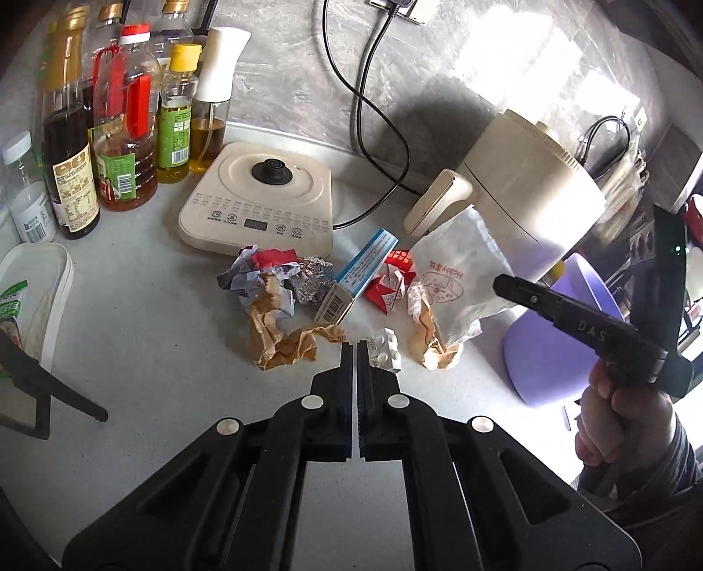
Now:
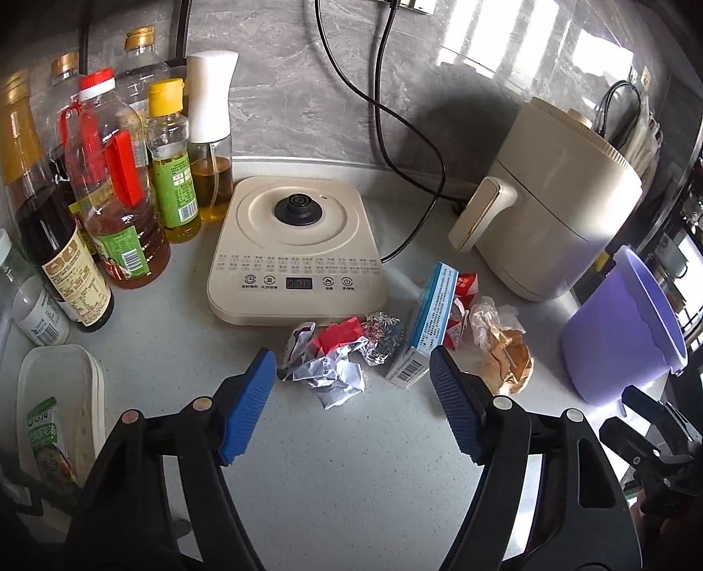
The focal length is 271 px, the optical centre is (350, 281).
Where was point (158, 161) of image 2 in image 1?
[166, 108]
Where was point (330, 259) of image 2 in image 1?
[287, 212]
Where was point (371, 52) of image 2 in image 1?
[364, 50]
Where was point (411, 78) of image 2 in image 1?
[396, 79]
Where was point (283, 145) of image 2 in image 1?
[273, 119]
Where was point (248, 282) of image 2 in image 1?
[213, 216]
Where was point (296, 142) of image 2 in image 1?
[285, 119]
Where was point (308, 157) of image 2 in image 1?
[292, 134]
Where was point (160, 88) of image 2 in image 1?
[182, 49]
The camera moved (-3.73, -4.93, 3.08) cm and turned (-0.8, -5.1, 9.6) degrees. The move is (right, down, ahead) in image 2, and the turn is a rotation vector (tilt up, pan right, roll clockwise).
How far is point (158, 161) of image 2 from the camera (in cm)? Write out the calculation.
In image 1: (166, 108)
Lens distortion: too large to triangulate
Depth ≈ 19.6 cm
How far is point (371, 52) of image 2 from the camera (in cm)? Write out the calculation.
In image 1: (364, 50)
Lens distortion: too large to triangulate
Depth ≈ 24.5 cm
